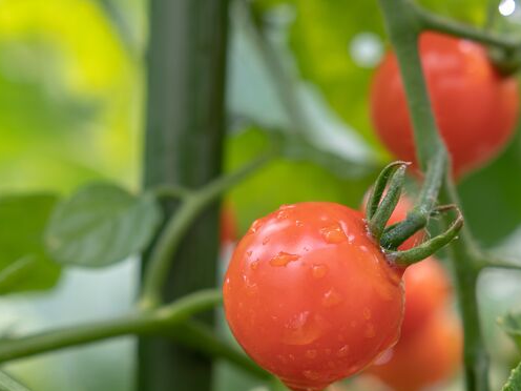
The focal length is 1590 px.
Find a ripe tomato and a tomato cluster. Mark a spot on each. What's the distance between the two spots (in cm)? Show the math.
Ripe tomato: pixel (313, 294), depth ~ 23.3 cm
Tomato cluster: pixel (347, 272), depth ~ 23.2 cm
Gap across the image ~ 0.6 cm
Depth gap = 23.3 - 23.2 = 0.1 cm
Straight-line distance = sqrt(gap across the image**2 + depth gap**2) = sqrt(0.6**2 + 0.1**2) = 0.6 cm
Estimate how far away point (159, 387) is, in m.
0.317
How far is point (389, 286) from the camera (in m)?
0.235
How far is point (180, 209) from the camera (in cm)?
31.5
